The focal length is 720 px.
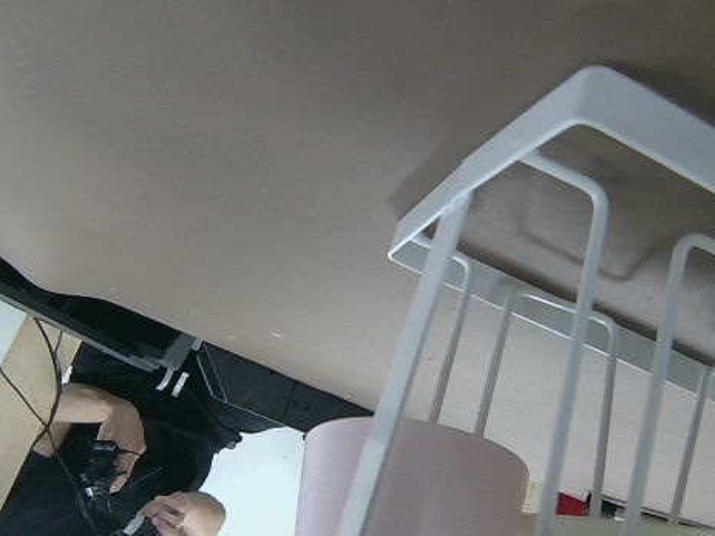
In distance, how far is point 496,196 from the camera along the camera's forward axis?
8.79 inches

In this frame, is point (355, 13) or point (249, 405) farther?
point (249, 405)

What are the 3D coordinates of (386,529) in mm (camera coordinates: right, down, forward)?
(8, 73, 200)

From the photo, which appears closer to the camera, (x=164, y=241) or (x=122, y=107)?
(x=122, y=107)

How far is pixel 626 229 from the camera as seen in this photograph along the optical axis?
0.698 ft

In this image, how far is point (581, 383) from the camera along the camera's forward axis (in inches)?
15.35

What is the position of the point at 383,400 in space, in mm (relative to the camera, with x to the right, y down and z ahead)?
(7, 35, 190)

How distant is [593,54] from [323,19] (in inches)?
2.51

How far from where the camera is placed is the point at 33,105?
29.1 centimetres

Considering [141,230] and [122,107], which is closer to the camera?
[122,107]

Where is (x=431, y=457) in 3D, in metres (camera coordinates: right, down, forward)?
(0.022, 0.056, 0.209)

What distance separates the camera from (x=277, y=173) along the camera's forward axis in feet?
0.88

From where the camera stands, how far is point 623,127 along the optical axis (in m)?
0.15

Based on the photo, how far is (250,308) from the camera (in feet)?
1.64

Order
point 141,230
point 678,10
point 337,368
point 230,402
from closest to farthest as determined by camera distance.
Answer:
point 678,10, point 141,230, point 337,368, point 230,402

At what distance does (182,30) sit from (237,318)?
1.205ft

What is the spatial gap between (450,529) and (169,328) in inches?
22.46

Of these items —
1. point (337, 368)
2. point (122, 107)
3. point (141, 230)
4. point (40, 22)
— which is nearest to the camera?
point (40, 22)

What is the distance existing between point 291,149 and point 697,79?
0.444ft

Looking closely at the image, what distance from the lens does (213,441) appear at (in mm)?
1743

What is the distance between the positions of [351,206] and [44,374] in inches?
42.20

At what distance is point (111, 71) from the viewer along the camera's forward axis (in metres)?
0.24

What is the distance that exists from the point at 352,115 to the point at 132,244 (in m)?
0.27
